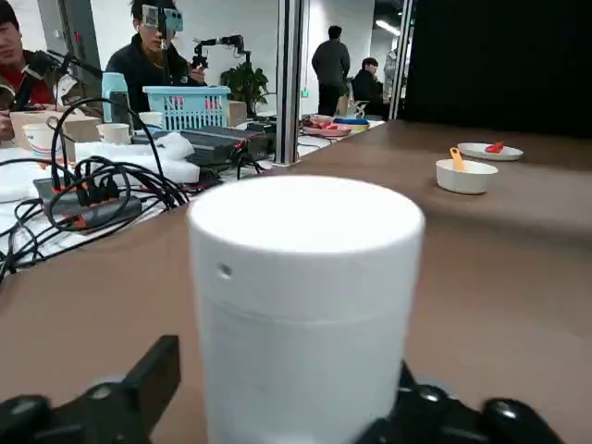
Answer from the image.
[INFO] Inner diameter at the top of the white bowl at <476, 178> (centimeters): 10.4
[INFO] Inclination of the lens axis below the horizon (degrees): 23
